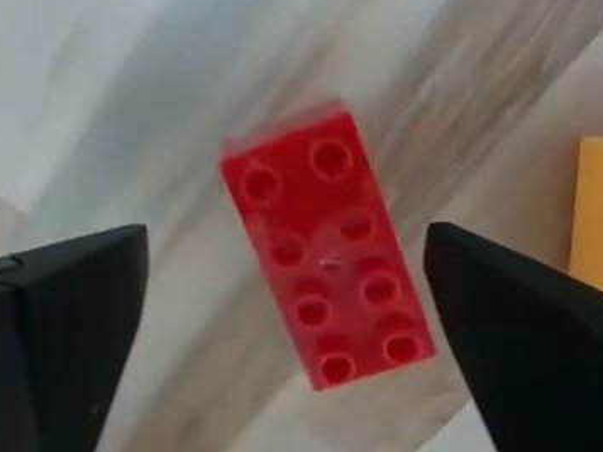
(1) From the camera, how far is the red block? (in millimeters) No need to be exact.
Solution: 116 millimetres
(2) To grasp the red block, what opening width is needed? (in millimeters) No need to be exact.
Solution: 29 millimetres
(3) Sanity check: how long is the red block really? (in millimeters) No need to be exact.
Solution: 61 millimetres
